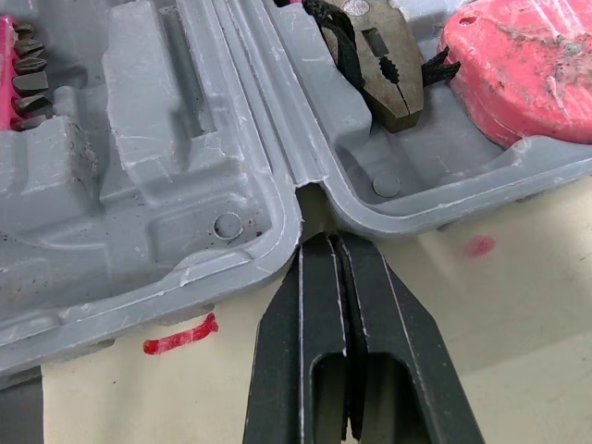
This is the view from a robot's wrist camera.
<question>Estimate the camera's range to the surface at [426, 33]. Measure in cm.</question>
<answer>12.7 cm</answer>
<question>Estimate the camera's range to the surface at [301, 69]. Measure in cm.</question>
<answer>10.6 cm</answer>
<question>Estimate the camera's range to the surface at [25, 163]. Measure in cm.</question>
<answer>9.5 cm</answer>
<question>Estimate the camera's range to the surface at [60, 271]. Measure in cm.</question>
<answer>9.6 cm</answer>
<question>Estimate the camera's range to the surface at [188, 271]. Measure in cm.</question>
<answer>7.6 cm</answer>
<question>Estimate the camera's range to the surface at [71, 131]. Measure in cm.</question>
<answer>10.1 cm</answer>
